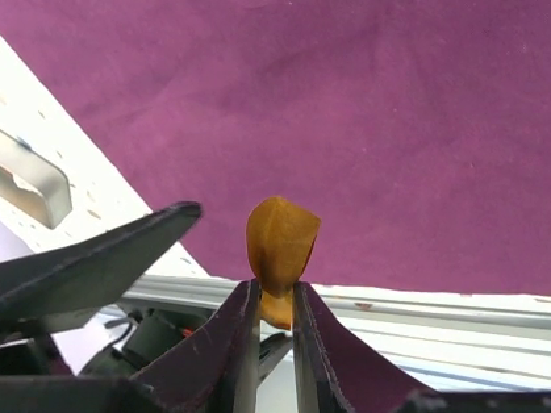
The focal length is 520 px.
Need the closer of the spot at pixel (520,196) and the spot at pixel (119,34) to the camera.
(A) the spot at pixel (520,196) (B) the spot at pixel (119,34)
A
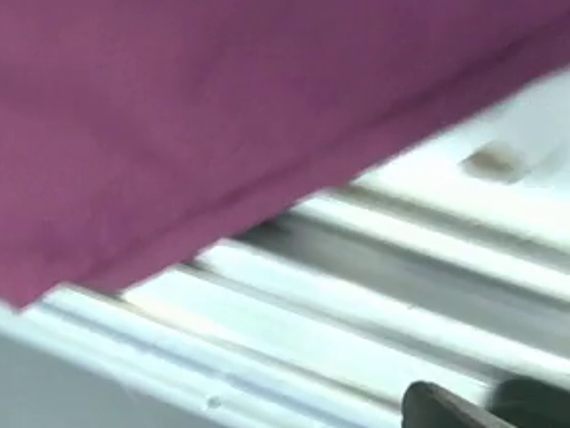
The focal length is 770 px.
Need the closer of the spot at pixel (344,37) and the spot at pixel (165,363) to the camera.
(A) the spot at pixel (165,363) (B) the spot at pixel (344,37)
B
